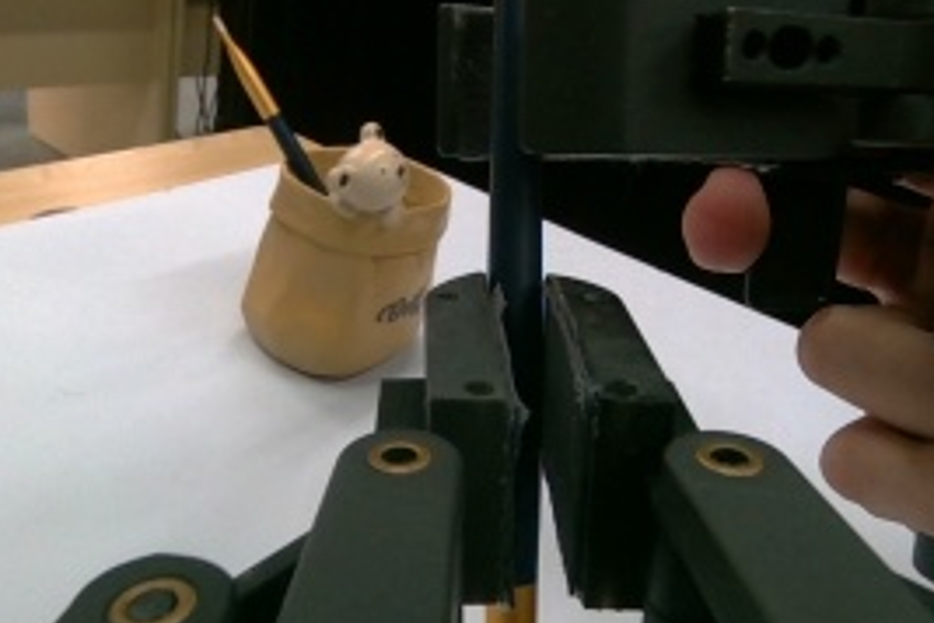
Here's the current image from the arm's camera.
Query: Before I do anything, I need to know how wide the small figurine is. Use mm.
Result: 25 millimetres.
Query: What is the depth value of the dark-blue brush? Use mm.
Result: 102 millimetres.
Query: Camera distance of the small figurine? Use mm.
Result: 276 millimetres.
